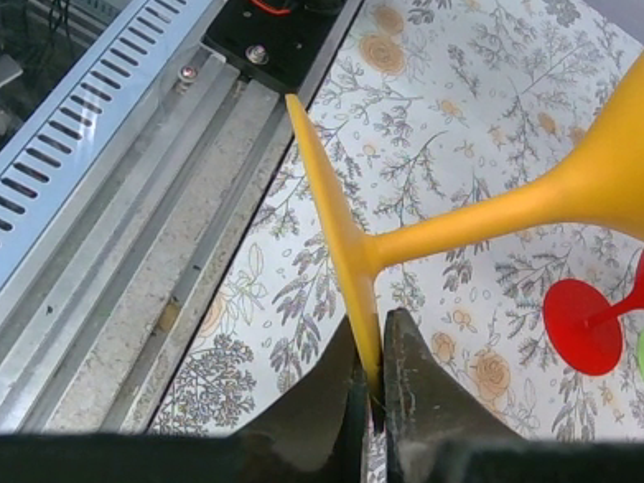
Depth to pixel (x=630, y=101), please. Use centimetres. Depth: 12.3 centimetres.
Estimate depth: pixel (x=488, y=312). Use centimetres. Roughly 43.1 centimetres from the viewpoint.
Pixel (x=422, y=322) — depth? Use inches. About 16.0 inches from the camera.
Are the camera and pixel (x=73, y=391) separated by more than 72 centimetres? No.
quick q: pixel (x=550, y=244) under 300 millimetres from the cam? No.
